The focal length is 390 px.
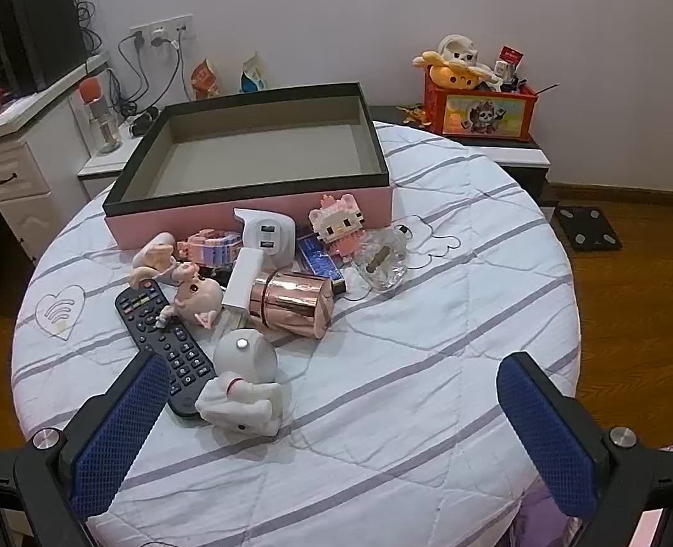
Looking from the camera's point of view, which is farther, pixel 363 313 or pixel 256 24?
pixel 256 24

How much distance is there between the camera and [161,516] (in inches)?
7.75

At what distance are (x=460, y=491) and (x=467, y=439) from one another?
0.119 feet

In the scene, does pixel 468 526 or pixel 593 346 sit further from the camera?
pixel 593 346

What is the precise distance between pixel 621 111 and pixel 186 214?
5.403 feet

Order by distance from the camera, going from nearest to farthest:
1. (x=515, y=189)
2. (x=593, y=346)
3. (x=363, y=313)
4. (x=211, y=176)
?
(x=363, y=313), (x=515, y=189), (x=211, y=176), (x=593, y=346)

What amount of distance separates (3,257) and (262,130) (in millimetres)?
1800

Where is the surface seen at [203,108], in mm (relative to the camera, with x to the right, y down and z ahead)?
(-186, -228, 491)

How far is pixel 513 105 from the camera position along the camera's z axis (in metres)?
1.00

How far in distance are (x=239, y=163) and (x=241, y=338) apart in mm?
283

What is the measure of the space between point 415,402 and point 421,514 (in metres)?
0.08

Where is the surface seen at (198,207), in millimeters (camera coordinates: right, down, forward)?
(-126, -59, 339)

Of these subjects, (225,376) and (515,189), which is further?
(515,189)

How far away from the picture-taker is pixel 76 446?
0.06 m

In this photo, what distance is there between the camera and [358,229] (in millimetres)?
337

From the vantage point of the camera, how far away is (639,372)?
0.94m

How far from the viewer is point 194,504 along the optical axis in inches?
8.05

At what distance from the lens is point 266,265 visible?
298 millimetres

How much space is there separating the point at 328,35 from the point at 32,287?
1130 mm

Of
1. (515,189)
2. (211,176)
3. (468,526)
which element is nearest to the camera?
(468,526)

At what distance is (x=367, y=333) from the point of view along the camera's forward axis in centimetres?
29.1

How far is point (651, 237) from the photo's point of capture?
1325 millimetres

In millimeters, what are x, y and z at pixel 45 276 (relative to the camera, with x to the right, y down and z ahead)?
(-319, 10, 344)
